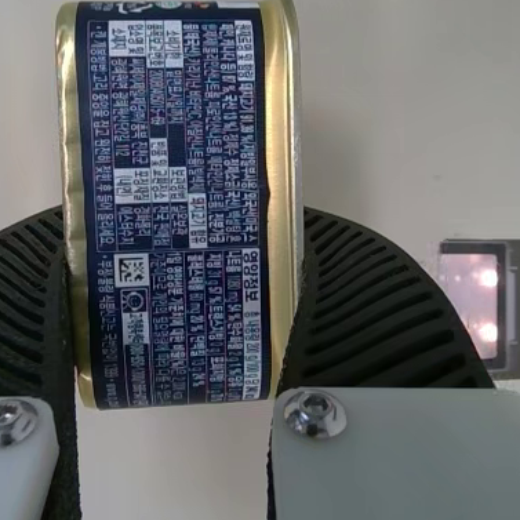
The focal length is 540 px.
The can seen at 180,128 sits 10.2 cm from the camera.
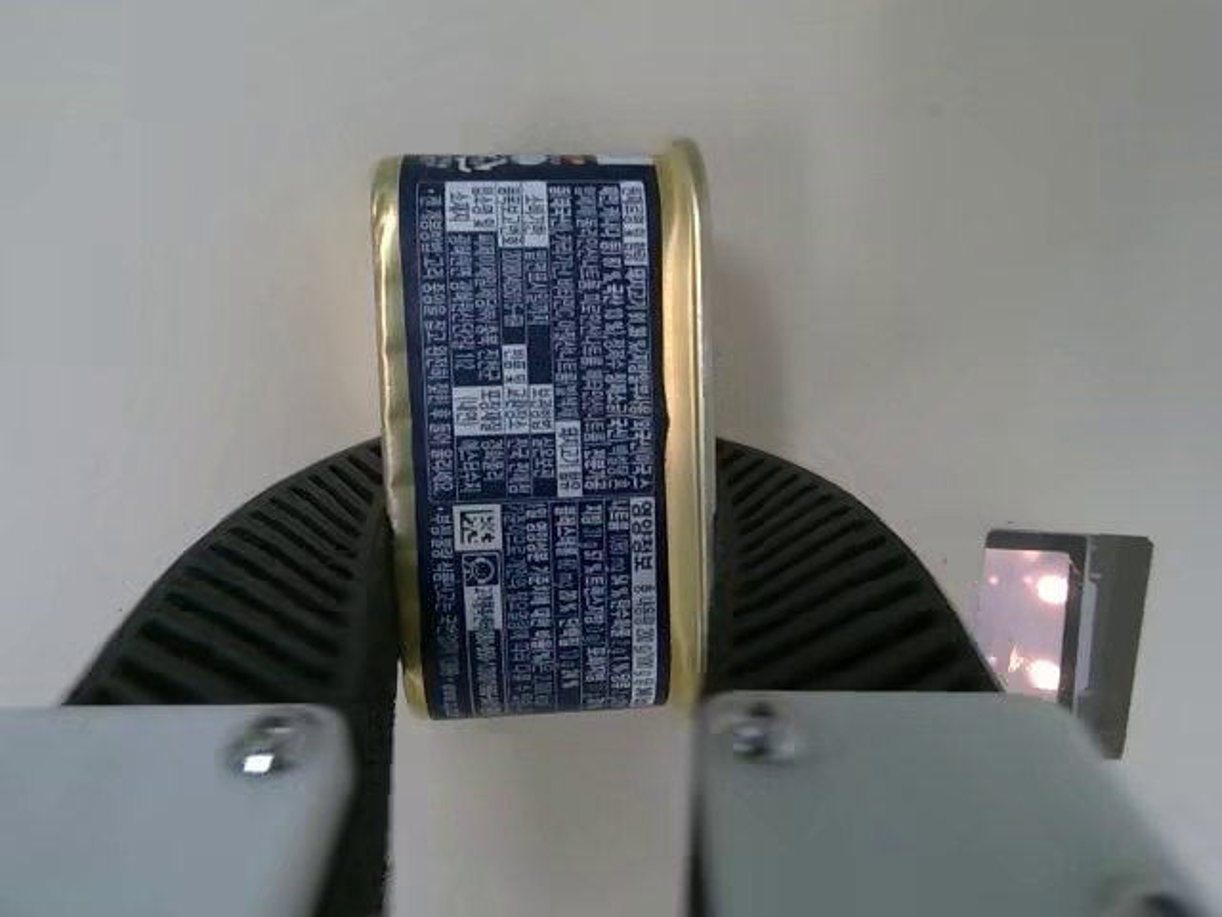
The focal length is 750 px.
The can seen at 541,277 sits 10.1 cm from the camera.
